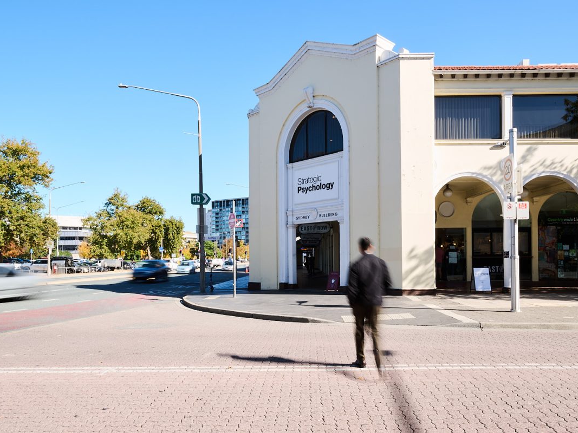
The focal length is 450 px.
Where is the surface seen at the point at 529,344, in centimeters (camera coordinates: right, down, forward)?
(426, 227, 777)

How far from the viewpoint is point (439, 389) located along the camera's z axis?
5218 millimetres

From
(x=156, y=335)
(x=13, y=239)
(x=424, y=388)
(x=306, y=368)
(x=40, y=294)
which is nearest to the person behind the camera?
(x=424, y=388)

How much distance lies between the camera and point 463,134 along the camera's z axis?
16.7 m

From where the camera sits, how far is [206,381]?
579 centimetres

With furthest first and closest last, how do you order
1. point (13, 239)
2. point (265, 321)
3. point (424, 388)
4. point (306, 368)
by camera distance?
point (13, 239)
point (265, 321)
point (306, 368)
point (424, 388)

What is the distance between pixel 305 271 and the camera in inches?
1591

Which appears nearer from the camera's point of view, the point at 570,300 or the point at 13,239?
the point at 570,300

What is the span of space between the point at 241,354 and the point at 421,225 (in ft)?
33.1

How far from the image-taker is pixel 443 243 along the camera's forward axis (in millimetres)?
20850

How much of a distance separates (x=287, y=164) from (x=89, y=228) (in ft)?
149

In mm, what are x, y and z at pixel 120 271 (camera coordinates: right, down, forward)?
(-21358, 6984, 57298)

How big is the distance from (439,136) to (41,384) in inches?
591

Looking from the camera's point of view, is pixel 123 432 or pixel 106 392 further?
pixel 106 392

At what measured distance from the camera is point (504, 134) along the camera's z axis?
651 inches

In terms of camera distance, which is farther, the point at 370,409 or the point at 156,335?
the point at 156,335

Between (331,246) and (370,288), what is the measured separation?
68.9ft

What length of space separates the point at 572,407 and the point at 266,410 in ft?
10.4

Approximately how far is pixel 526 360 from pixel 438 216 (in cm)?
1470

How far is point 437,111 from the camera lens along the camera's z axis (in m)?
16.8

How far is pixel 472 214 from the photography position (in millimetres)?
20671

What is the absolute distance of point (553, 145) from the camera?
53.8 ft

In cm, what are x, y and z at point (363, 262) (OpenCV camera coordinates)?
(103, 64, 613)
